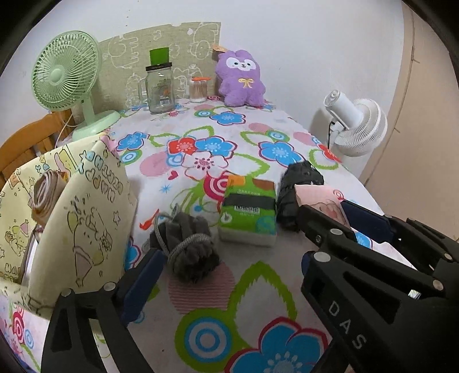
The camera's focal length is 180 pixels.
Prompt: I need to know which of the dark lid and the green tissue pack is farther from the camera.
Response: The dark lid

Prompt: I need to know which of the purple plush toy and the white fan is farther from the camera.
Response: The white fan

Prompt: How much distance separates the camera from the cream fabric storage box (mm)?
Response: 89 mm

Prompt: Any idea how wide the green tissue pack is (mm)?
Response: 53 mm

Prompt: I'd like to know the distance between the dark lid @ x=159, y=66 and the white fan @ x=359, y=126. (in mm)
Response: 709 mm

